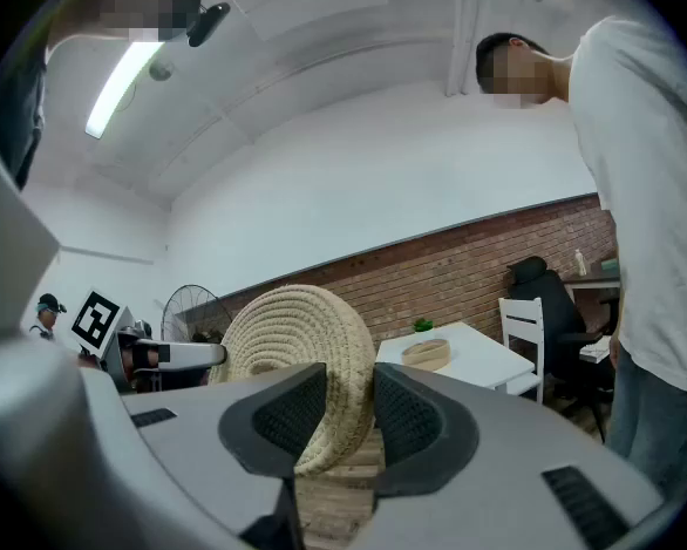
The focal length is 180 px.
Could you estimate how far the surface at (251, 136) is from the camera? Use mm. 1679
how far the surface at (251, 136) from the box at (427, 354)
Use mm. 2648
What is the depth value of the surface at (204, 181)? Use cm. 192.2
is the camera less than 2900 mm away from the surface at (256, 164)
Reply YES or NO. YES.
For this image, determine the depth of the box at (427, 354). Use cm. 66.5
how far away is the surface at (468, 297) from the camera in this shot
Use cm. 115.5
